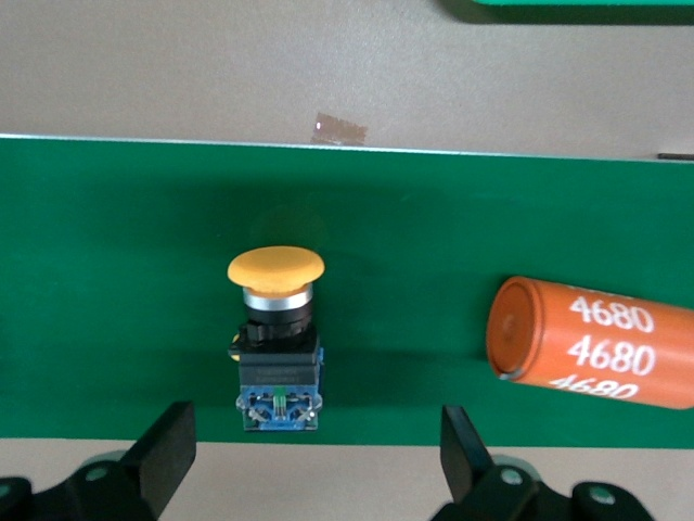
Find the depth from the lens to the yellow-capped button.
16.8 cm
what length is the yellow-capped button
3.9 cm
